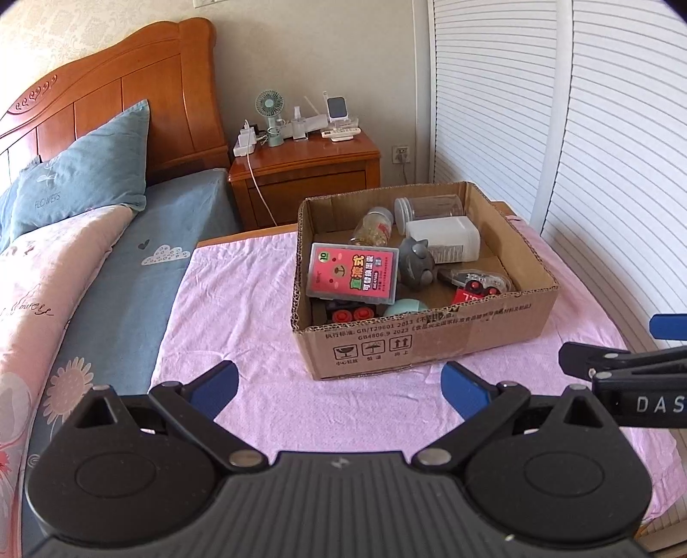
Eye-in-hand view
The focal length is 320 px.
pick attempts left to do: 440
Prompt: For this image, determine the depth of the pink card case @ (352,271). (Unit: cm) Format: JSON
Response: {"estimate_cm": 31.0}

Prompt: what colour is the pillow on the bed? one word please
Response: blue

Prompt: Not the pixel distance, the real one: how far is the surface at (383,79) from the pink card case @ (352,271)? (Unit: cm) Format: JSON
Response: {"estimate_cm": 115.9}

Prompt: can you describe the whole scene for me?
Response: it's a bedroom with a wooden-headboard bed on the left, a wooden nightstand by the back wall and white slatted doors on the right. in the middle, an open cardboard box holding an assortment of small items sits on a pink cloth. black gripper parts stick into view along the bottom and right edges.

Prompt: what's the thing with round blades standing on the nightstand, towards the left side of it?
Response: it's a small desk fan.

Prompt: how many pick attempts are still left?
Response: there are 440 pick attempts left.

